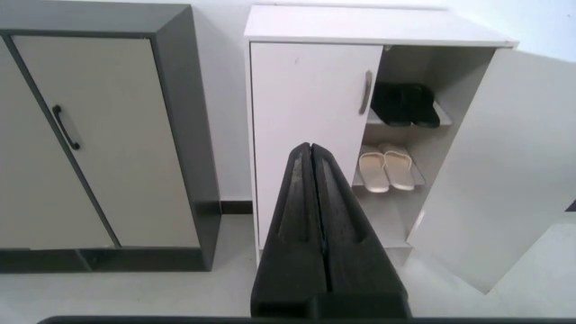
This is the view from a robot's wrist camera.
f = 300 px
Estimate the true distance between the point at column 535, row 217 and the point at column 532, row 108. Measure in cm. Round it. about 25cm
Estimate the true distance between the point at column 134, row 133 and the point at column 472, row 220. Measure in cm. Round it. about 83cm
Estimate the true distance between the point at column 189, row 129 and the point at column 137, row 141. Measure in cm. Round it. about 12cm
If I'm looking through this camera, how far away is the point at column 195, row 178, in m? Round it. about 0.80m
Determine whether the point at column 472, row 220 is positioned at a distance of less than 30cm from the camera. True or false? false
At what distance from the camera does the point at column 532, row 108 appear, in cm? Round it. about 55cm
